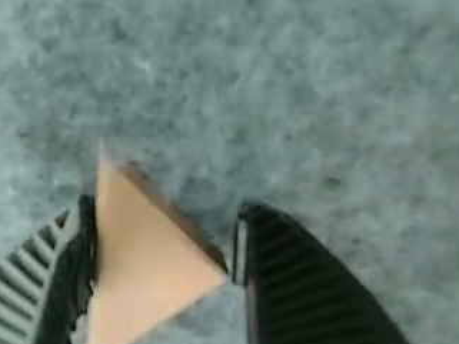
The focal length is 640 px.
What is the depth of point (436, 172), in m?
0.117
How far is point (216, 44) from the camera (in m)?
0.105
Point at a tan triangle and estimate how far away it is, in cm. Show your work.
Location: (142, 280)
Endpoints: (96, 261), (224, 269)
Span in pixels = √((224 - 96)² + (269 - 261)²) = 128 px
Actual span ≈ 2.4 cm
Depth = focal length · actual span / span in pixels = 640 · 2.4 / 128 = 12.0 cm
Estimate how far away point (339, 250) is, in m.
0.125
